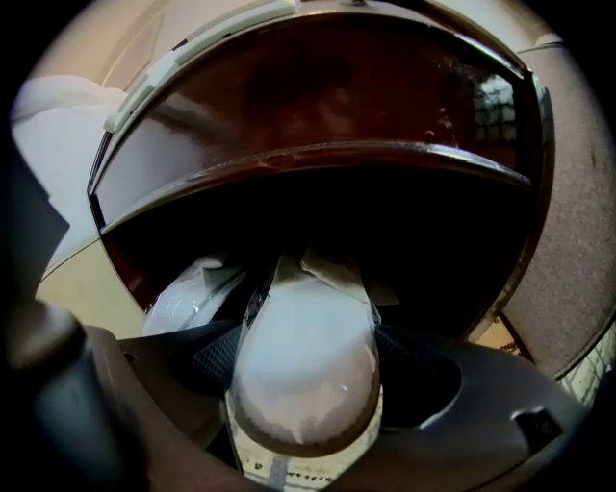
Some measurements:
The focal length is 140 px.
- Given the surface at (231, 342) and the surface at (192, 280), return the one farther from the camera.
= surface at (192, 280)
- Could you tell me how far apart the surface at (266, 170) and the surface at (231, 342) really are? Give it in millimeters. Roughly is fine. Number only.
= 89
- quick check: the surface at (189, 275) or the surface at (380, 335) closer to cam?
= surface at (380, 335)
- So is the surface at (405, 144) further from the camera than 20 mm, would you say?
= Yes
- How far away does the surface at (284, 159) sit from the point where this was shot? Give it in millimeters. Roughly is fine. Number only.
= 44
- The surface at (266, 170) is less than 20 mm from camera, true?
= No
